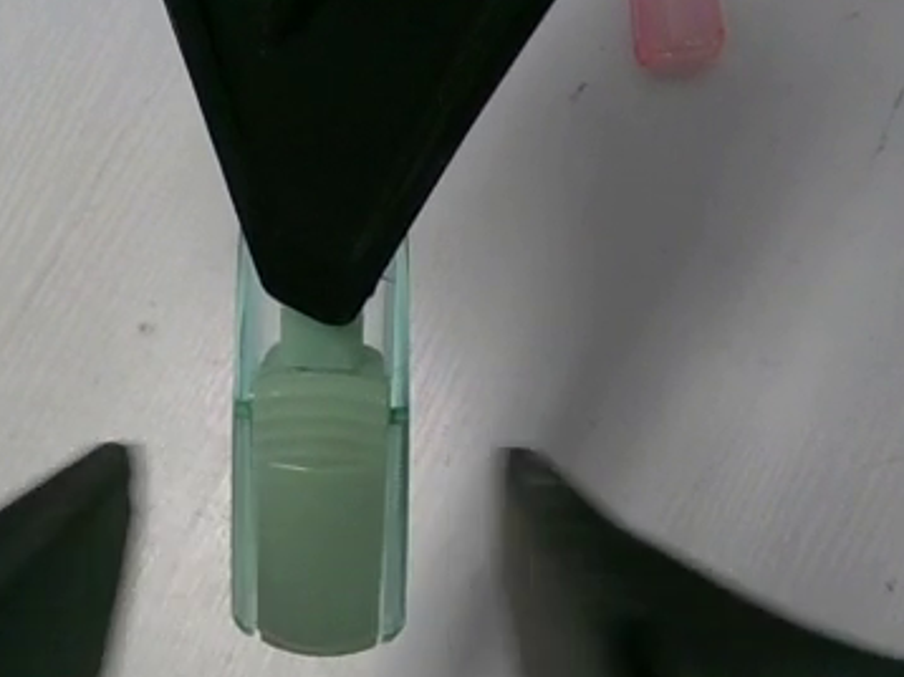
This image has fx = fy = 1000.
- Tell the distance of the fingers tips to the pink highlighter at pixel (680, 31). Give it in meters. Leave out the unit.
= 0.230
